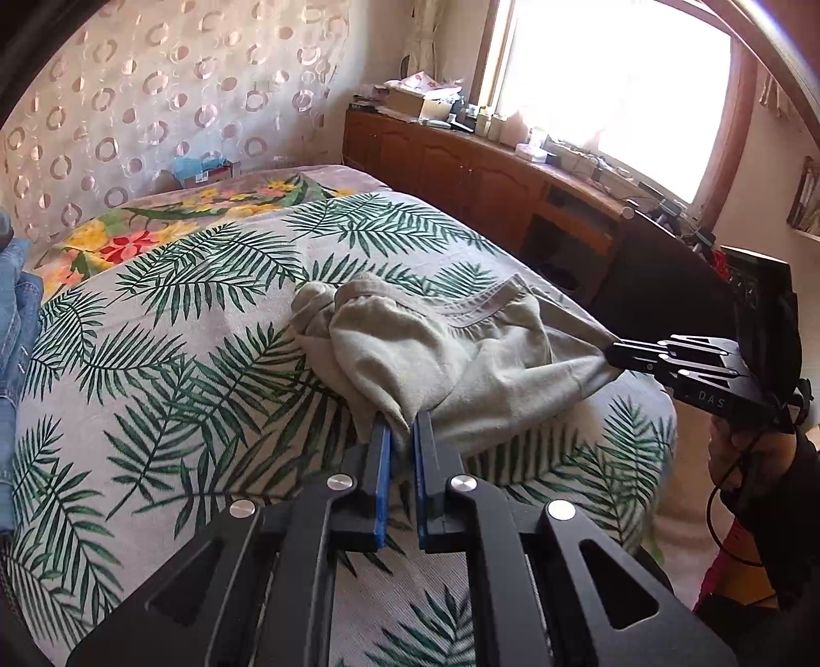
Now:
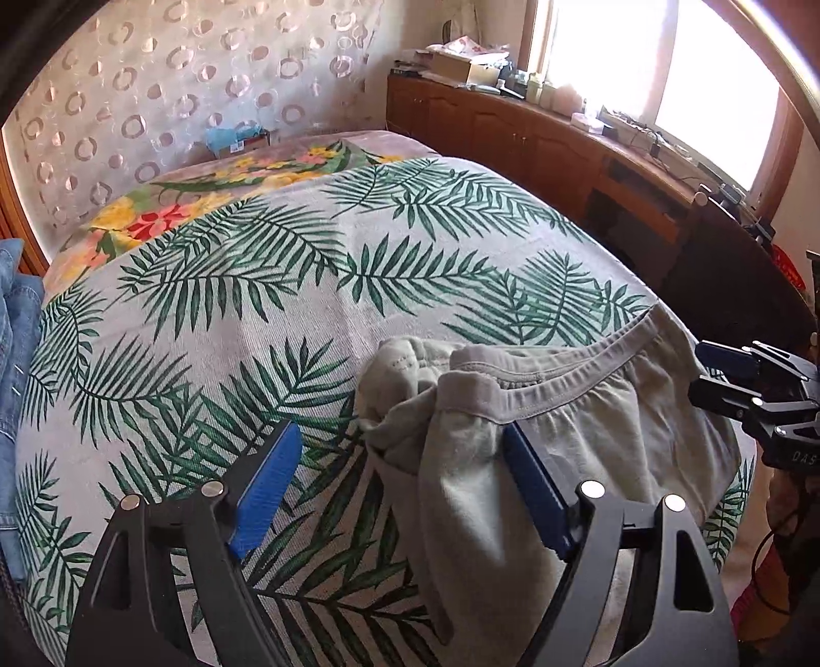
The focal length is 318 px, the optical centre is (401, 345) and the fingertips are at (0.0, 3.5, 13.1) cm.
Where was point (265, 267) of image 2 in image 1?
[240, 275]
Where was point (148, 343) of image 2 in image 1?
[149, 328]
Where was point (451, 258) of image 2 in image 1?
[380, 269]
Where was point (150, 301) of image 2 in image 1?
[148, 300]
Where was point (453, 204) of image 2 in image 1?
[387, 230]
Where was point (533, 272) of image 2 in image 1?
[446, 278]
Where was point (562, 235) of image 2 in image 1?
[477, 250]
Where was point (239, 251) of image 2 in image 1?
[219, 264]
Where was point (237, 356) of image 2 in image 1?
[221, 334]
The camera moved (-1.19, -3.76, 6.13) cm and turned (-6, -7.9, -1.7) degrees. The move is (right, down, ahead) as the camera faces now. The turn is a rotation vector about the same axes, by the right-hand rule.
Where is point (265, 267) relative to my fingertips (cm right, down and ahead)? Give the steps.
Match in image 1: (240, 275)
Lens distortion: too large to triangulate
Estimated depth ≈ 19.1 cm
Right of the camera ≈ -9.0 cm
Down from the camera ≈ -5.2 cm
From the fingertips = (right, down, depth) − fingertips = (-9.0, -5.2, 19.1) − (0.0, 3.5, 13.1) = (-9.0, -8.7, 6.0) cm
Between the fingers? no
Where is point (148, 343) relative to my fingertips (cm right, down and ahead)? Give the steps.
Match in image 1: (149, 328)
Lens distortion: too large to triangulate
Estimated depth ≈ 14.7 cm
Right of the camera ≈ -15.3 cm
Down from the camera ≈ -0.1 cm
From the fingertips = (right, down, depth) − fingertips = (-15.3, -0.1, 14.7) − (0.0, 3.5, 13.1) = (-15.3, -3.6, 1.6) cm
Between the fingers? no
